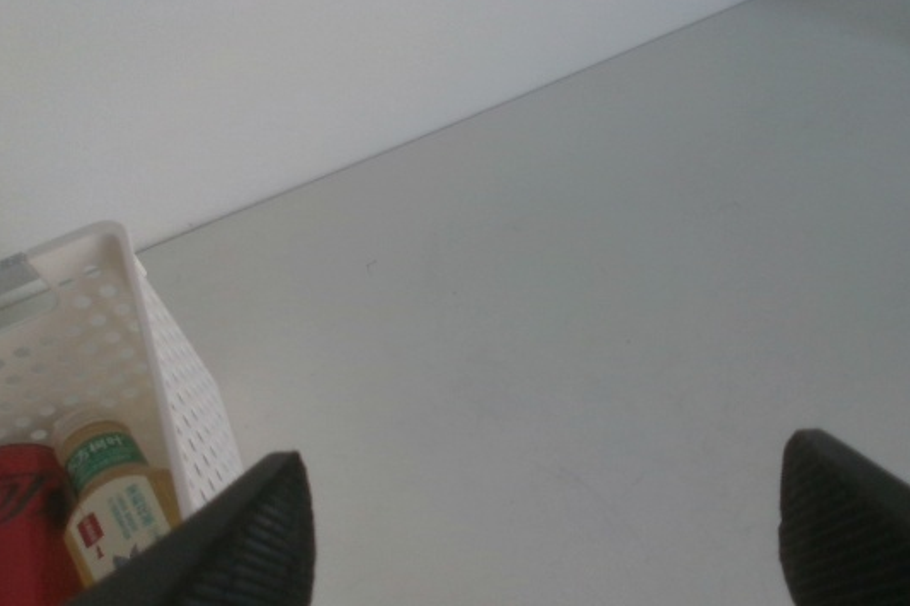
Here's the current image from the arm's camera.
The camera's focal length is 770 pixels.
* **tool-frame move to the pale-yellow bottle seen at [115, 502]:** Left 0.22m / down 0.17m / forward 0.24m.
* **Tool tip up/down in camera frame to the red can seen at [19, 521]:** Down.
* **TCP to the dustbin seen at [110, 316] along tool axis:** 0.33m.
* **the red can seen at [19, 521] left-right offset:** Left 0.27m.
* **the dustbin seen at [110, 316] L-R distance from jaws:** Left 0.25m.
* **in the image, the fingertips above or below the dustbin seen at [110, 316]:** Below.
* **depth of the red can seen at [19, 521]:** 0.41m.
